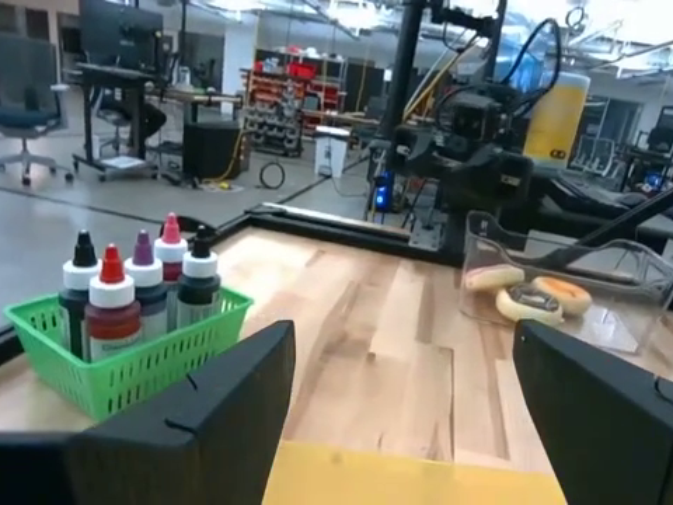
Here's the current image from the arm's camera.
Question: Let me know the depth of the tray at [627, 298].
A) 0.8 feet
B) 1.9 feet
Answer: B

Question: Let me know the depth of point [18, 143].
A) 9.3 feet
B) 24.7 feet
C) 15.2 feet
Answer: C

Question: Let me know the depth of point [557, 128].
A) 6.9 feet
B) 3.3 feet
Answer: B

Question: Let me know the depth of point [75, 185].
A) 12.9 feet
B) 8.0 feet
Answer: A

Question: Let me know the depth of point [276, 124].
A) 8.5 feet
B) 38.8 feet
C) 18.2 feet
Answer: C

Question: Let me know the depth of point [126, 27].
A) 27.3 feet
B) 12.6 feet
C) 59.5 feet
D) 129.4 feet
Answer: B

